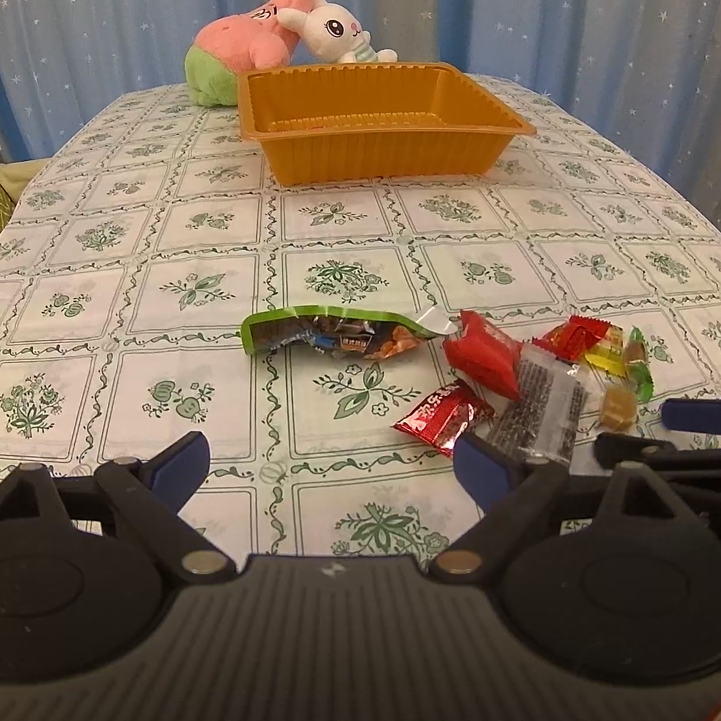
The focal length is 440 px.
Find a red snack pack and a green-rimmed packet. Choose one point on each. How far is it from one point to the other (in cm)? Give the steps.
Red snack pack: at (453, 409), depth ≈ 19.8 cm
Green-rimmed packet: at (336, 330), depth ≈ 22.0 cm
Offset across the image ≈ 6.7 cm
Depth offset = 22.0 - 19.8 = 2.2 cm
Distance = √(offset across the image² + depth offset²) = √(6.7² + 2.2²) = 7.1 cm
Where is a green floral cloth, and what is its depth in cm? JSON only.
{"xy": [90, 343], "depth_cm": 24.6}
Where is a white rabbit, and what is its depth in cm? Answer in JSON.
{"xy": [330, 31], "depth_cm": 49.8}
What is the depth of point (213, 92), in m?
0.505
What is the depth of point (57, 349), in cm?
24.2
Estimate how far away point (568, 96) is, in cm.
78.7
